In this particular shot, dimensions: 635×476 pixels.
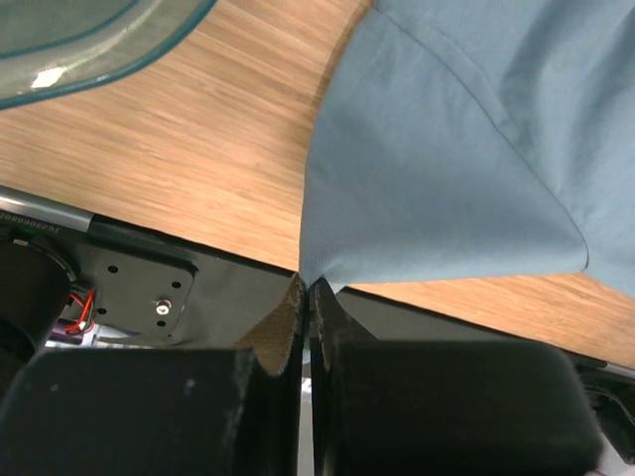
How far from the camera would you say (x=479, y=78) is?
0.222 metres

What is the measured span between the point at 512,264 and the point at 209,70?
23.7 centimetres

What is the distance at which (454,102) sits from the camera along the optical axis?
0.227m

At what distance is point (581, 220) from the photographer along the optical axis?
0.282 meters

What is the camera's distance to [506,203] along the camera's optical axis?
264 mm

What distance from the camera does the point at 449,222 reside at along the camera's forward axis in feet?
0.853

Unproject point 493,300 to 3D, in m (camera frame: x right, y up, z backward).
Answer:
(0.150, -0.052, -0.331)

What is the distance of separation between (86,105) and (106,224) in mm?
73

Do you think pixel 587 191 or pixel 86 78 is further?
pixel 587 191

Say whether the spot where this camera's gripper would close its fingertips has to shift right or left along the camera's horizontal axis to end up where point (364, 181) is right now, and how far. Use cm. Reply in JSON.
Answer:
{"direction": "right", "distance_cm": 3.2}

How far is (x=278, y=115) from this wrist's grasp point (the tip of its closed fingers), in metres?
0.110

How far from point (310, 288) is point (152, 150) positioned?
0.133m

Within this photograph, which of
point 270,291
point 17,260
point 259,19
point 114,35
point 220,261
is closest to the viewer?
point 114,35

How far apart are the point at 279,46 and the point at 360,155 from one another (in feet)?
0.250

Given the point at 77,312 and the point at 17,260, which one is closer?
the point at 17,260

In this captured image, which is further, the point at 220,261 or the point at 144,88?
the point at 220,261

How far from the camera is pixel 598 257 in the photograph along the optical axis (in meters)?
0.306

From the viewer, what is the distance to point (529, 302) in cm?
34.0

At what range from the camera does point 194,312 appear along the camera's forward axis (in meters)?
0.288

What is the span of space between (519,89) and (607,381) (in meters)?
0.377

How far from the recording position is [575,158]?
256mm

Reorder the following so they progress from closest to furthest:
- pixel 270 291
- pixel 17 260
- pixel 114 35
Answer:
pixel 114 35, pixel 17 260, pixel 270 291

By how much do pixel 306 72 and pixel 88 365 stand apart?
19.7 centimetres

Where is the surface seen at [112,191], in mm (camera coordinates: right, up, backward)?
(-121, 28, -227)

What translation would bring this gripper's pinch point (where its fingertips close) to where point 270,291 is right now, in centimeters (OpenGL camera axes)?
(-3.2, -1.9, -13.8)

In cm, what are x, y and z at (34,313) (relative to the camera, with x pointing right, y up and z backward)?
(-14.9, -3.9, -20.2)

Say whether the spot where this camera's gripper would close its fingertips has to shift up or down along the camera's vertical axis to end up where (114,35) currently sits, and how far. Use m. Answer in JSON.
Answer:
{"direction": "up", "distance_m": 0.077}
